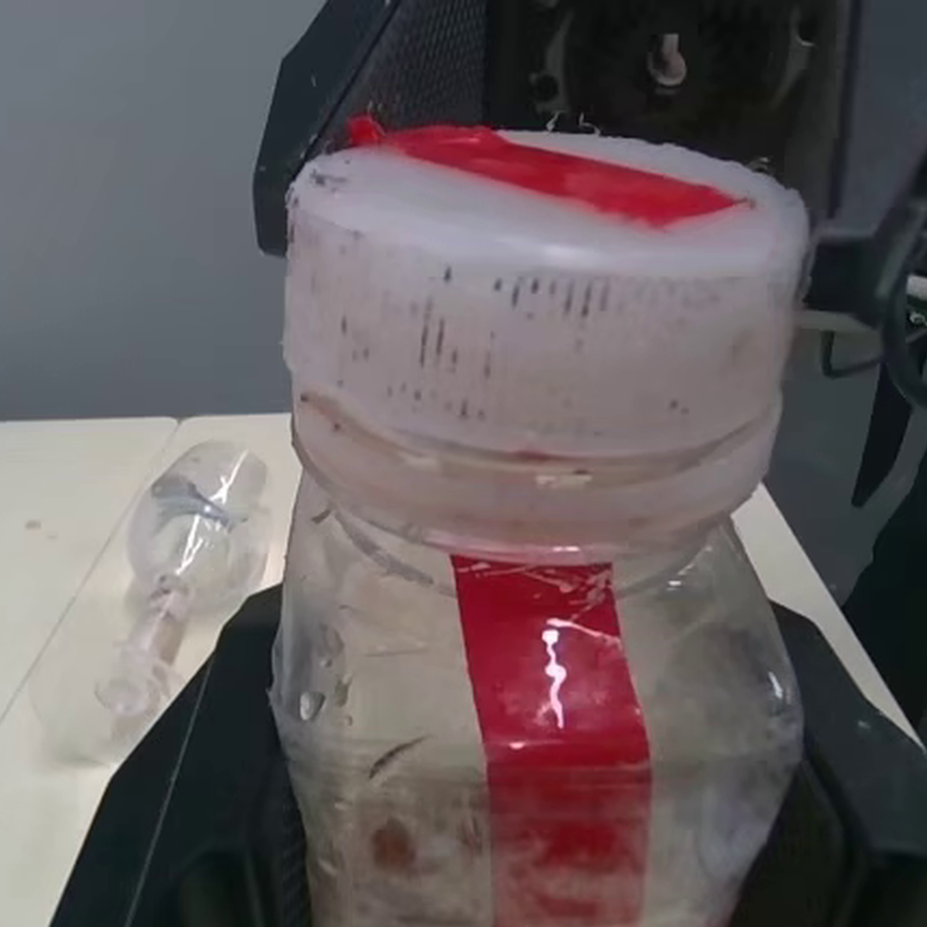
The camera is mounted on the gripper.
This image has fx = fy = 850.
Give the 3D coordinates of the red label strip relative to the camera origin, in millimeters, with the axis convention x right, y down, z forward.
(10, 16, 57)
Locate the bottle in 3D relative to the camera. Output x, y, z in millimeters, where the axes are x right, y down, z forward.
(8, 13, 58)
